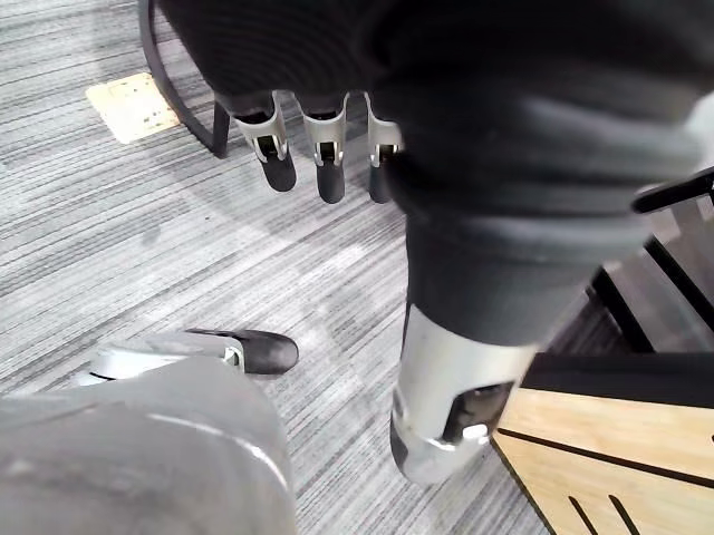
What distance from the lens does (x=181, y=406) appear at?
229 millimetres

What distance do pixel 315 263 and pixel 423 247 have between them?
0.644m

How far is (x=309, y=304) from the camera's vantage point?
67.3 cm

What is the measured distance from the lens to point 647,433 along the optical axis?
0.399 metres

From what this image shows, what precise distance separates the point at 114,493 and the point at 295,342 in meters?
0.488

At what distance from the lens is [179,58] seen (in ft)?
2.232

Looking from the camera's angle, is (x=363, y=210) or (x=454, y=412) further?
(x=363, y=210)

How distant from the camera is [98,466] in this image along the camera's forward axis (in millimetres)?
158

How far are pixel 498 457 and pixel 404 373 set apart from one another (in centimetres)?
83.3

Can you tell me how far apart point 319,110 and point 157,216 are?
577 mm

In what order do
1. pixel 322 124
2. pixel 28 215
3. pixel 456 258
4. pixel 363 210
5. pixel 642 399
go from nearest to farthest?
pixel 456 258, pixel 322 124, pixel 642 399, pixel 28 215, pixel 363 210

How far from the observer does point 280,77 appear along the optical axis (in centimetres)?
7.5

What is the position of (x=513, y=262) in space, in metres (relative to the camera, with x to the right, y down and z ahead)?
(0.025, -0.003, 0.058)

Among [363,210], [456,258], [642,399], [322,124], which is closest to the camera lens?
[456,258]

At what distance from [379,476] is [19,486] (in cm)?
62.0

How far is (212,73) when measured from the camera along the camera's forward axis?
8.2cm

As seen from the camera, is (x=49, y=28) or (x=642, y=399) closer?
(x=642, y=399)

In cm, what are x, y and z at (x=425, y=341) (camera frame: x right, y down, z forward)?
(1.3, 1.4, 7.6)

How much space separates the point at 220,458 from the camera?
20.6 centimetres

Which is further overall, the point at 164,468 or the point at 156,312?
the point at 156,312

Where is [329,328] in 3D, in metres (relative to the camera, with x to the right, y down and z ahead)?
(-0.074, 0.103, 0.679)

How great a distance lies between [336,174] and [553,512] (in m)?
0.804

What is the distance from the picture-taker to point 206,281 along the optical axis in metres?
0.610
